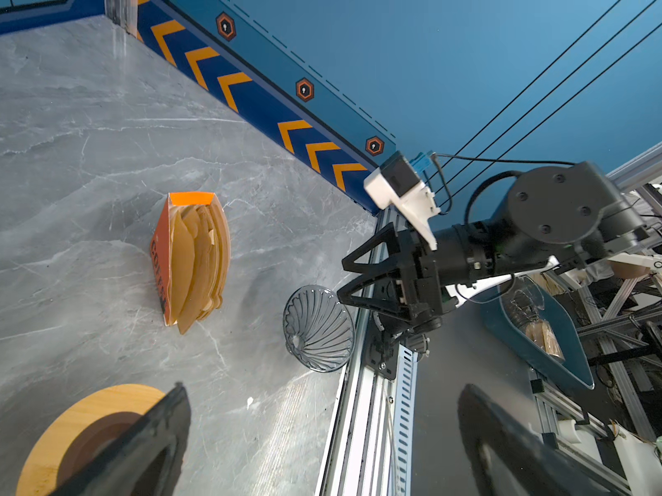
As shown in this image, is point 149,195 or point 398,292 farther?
point 149,195

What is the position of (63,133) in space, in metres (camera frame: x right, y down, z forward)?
(-0.392, -0.157, 0.396)

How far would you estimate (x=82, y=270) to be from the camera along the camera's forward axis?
33.2 cm

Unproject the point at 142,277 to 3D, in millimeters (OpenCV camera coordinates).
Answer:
(-249, 36, 363)

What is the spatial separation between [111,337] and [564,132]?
0.80 m

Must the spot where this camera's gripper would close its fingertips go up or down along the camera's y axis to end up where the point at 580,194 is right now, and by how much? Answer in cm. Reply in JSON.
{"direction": "up", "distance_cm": 8.6}

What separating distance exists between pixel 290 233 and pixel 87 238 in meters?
0.30

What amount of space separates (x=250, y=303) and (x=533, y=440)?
1.300ft

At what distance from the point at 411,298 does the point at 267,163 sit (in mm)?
439

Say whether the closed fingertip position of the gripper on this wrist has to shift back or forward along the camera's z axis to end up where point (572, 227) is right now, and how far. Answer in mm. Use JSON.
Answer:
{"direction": "forward", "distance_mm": 106}

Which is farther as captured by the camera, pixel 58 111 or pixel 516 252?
pixel 58 111

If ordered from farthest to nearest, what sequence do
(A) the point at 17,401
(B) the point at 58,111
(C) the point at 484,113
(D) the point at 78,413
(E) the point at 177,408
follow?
(C) the point at 484,113 > (B) the point at 58,111 > (A) the point at 17,401 > (D) the point at 78,413 > (E) the point at 177,408

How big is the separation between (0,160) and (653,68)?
0.96 meters

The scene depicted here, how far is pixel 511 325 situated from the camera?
66.0 cm

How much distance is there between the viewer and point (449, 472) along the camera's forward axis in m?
0.47

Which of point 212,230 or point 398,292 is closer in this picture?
point 398,292

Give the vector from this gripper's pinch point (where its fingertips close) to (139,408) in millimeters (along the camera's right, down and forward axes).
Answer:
(-156, 74, 134)

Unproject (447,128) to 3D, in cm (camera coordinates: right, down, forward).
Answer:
(24.7, -23.7, 58.9)

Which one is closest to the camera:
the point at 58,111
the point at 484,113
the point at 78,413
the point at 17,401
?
the point at 78,413

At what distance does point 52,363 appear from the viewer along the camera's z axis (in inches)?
11.12

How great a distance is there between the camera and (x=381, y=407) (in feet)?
1.52

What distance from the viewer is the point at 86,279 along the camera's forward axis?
0.33 meters

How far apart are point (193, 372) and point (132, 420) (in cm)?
12.3

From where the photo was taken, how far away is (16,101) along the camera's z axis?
38.3 cm

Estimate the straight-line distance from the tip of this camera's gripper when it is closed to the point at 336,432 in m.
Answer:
0.37

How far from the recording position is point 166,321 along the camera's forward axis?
349mm

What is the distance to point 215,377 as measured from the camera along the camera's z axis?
13.95 inches
